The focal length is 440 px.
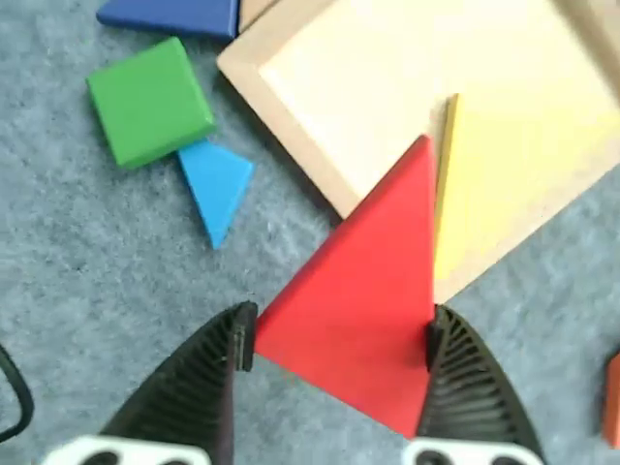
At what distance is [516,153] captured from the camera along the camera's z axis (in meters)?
0.158

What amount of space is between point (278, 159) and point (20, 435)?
151 mm

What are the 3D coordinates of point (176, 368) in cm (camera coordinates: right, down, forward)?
(-3.0, 2.9, 9.3)

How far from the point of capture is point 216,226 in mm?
157

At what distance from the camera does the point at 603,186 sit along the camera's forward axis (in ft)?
0.565

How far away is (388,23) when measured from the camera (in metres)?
0.157

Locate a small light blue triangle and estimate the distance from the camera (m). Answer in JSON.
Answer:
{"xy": [218, 185], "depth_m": 0.156}

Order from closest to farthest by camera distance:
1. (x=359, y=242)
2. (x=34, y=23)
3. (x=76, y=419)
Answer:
(x=359, y=242) → (x=34, y=23) → (x=76, y=419)

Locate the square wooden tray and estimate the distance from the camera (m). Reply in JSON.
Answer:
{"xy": [291, 92], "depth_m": 0.158}

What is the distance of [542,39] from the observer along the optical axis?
160 mm

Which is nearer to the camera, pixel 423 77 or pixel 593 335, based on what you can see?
pixel 423 77

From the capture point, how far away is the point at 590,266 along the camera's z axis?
17.6 cm

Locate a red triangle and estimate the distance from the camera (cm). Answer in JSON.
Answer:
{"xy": [373, 271], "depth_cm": 10.7}

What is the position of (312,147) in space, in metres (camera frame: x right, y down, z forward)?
(-0.003, -0.030, 0.155)

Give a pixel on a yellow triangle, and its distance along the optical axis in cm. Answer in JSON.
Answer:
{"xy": [508, 179], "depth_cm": 15.9}

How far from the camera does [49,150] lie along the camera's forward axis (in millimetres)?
160

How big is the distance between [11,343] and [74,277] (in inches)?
1.45

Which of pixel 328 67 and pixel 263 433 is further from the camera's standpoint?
pixel 263 433

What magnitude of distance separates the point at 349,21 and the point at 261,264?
9.5 centimetres

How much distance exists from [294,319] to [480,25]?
125 millimetres

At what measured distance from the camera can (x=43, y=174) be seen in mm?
160
